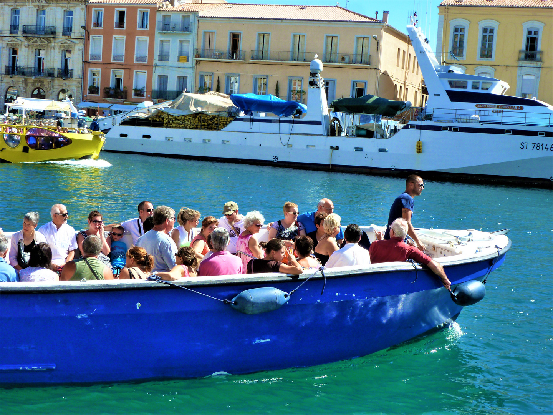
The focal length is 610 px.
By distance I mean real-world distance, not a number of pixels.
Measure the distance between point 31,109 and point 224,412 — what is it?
35.0 m

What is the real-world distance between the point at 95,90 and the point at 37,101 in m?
10.5

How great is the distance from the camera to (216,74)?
43.7 meters

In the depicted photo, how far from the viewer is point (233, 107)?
32719mm

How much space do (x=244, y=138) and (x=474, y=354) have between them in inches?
1005

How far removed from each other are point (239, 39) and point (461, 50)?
49.7 feet

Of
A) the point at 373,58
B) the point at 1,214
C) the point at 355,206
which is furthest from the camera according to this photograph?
the point at 373,58

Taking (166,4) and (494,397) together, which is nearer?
(494,397)

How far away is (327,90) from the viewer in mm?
41594

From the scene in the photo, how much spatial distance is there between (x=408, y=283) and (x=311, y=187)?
1660 centimetres

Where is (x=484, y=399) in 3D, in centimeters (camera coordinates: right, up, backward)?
(202, -186, -592)

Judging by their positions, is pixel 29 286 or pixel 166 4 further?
pixel 166 4

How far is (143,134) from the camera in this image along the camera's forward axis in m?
33.8

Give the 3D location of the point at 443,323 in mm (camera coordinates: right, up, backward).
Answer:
(1991, -1381, -7277)

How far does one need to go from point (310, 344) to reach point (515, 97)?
24.4 m

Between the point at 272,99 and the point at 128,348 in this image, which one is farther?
the point at 272,99

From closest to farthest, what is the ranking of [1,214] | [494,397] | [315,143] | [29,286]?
[29,286] → [494,397] → [1,214] → [315,143]

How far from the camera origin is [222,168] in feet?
93.2

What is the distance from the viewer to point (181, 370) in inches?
215

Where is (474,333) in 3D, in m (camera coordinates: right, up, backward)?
(2.45, -1.56, -7.55)

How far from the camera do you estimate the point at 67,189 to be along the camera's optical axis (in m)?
18.3

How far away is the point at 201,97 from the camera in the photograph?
34.1m

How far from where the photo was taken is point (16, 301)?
468 cm
